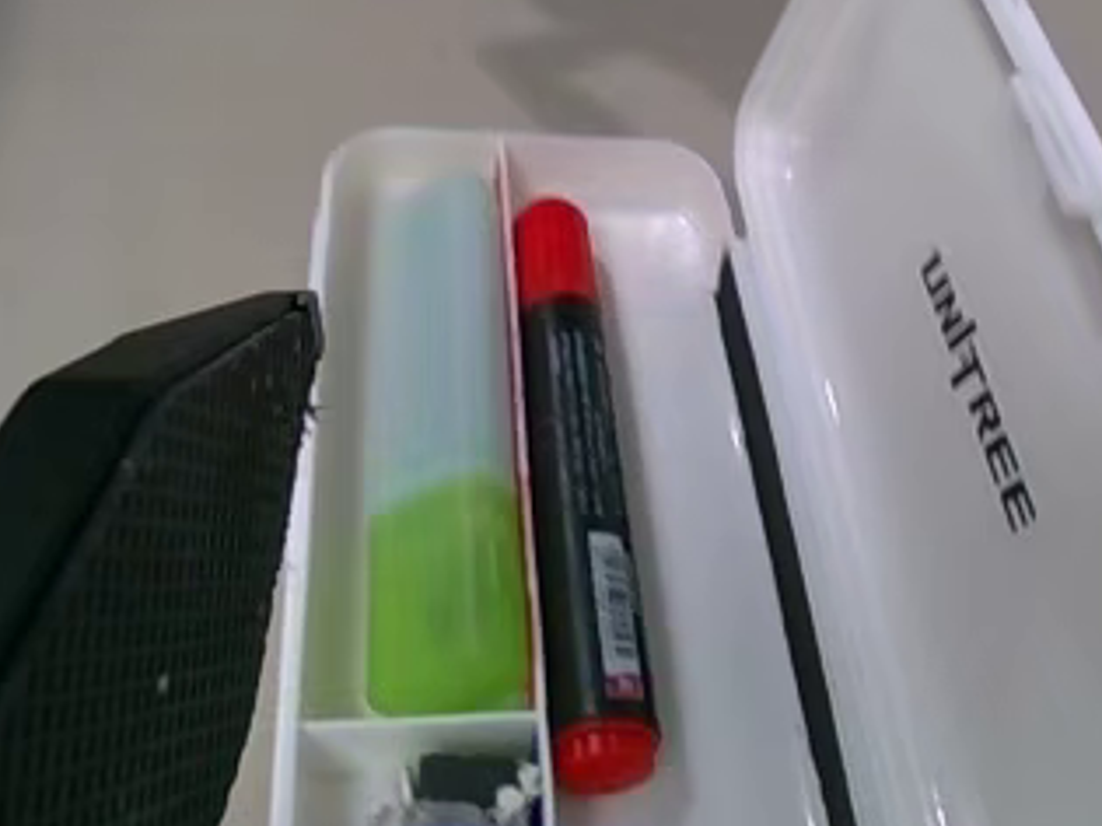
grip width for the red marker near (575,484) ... 1.5 centimeters
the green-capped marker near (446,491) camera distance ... 22.6 centimeters
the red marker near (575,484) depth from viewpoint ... 23.3 centimeters
